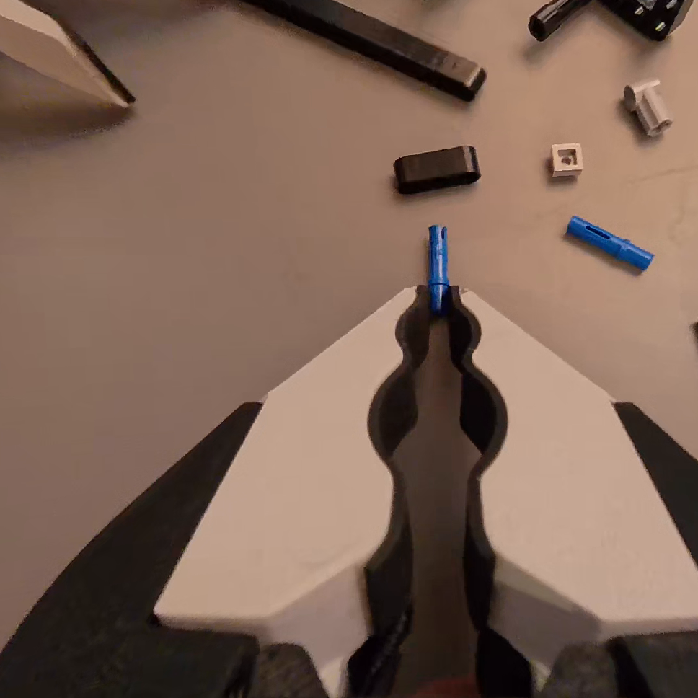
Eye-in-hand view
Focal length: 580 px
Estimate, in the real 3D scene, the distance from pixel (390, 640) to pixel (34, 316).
128 mm
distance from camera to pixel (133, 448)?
162 mm
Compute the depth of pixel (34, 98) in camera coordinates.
193 mm
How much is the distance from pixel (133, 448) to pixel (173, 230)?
61 mm
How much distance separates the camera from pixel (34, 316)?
176 mm
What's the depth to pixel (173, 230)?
175 mm
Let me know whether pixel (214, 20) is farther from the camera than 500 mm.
no
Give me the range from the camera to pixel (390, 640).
137 mm
